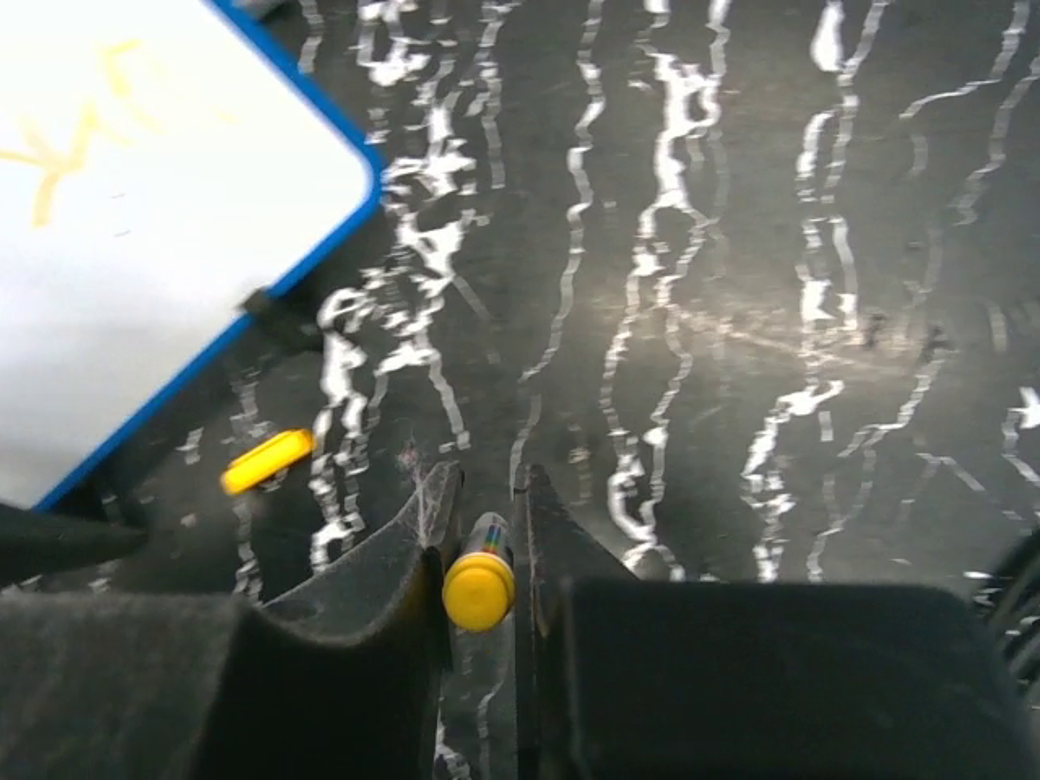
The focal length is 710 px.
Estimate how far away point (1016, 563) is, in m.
0.250
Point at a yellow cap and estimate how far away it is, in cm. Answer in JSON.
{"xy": [480, 584], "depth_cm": 10.7}
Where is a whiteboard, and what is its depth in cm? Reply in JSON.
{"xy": [101, 174], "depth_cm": 24.2}
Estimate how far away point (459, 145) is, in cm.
30.3
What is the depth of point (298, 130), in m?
0.256
